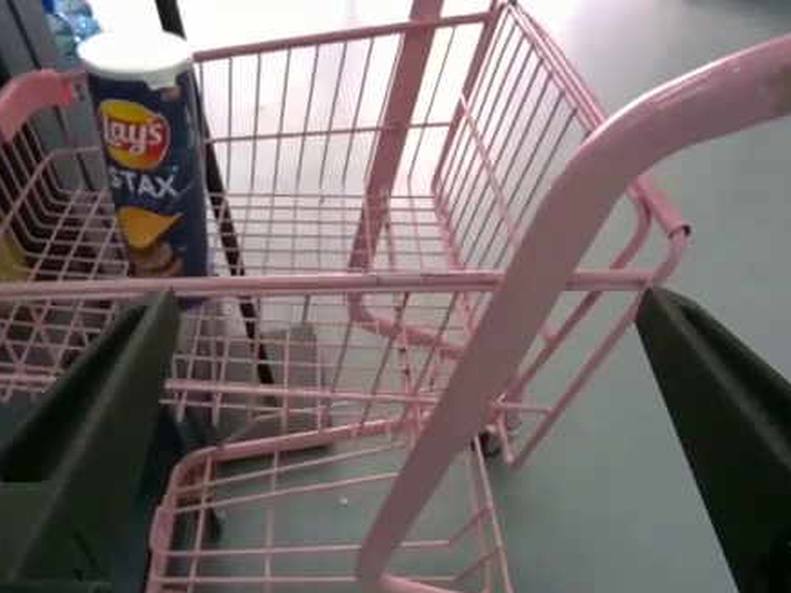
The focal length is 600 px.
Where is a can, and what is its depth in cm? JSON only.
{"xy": [137, 62], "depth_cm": 33.8}
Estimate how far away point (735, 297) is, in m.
1.306
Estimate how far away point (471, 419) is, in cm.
34.0
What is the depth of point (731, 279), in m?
1.338
